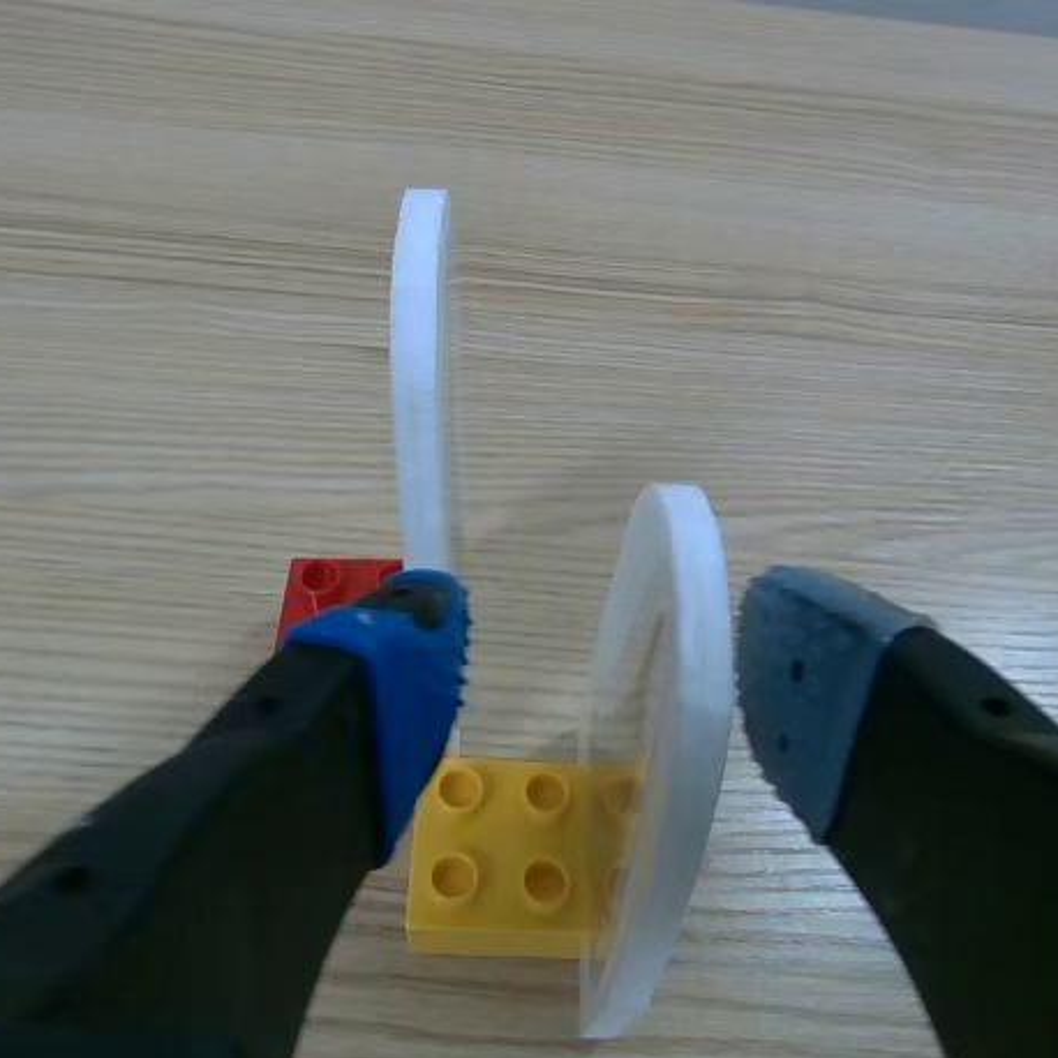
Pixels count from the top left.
Do you know how wide the small yellow block is? No need to be exact. Say it as you would aloud.
Answer: one inch
From this vantage point, how far off is the smaller red studded brick? No need to be exact. Say it as you would aloud.
Answer: seven inches
